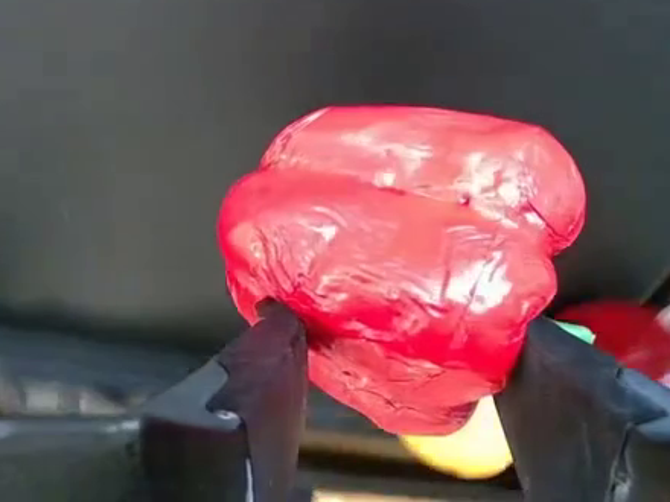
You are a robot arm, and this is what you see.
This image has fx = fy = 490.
1. If the yellow lemon were slid sideways to the farther side edge of the photo, which edge would it reach, right or left?
left
2. Stretching a string straight from the camera to each, which of the red pepper at (404, 213) or the yellow lemon needs more string?
the yellow lemon
3. Would the yellow lemon need a longer hook than the red pepper at (404, 213) to pull it in to the camera?
yes
